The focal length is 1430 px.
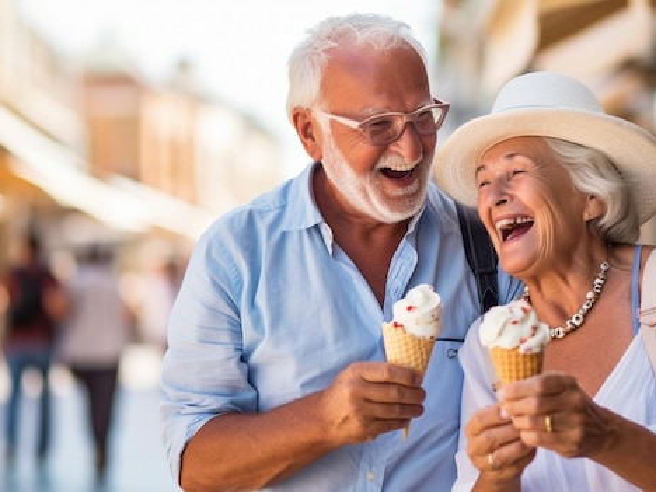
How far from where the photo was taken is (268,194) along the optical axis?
3.78 m

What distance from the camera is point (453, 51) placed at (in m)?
28.5

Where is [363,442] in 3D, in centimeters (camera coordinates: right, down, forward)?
(8, 44, 322)

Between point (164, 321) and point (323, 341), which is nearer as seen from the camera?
point (323, 341)

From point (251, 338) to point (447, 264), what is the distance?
1.82ft

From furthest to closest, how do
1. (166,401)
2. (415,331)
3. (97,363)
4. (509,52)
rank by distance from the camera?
1. (97,363)
2. (509,52)
3. (166,401)
4. (415,331)

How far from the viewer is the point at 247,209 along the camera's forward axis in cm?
370

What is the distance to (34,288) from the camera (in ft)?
37.7

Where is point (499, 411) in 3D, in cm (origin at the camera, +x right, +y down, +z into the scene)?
(32, 31, 270)

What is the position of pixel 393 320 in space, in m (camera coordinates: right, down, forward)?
(0.15, 0.17, 3.31)

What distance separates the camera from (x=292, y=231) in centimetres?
366

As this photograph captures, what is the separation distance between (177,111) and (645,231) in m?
56.7

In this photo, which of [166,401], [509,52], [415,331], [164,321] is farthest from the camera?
[164,321]

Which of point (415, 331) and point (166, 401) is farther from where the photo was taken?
point (166, 401)

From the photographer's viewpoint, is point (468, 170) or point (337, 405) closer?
point (337, 405)

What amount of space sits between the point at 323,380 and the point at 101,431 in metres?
7.64

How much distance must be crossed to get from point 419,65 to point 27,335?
27.8 feet

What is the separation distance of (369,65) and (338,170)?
281 millimetres

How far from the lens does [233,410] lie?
138 inches

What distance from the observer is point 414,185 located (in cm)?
354

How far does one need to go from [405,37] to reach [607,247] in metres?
0.74

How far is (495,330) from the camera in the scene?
2.88m

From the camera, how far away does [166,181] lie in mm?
66447
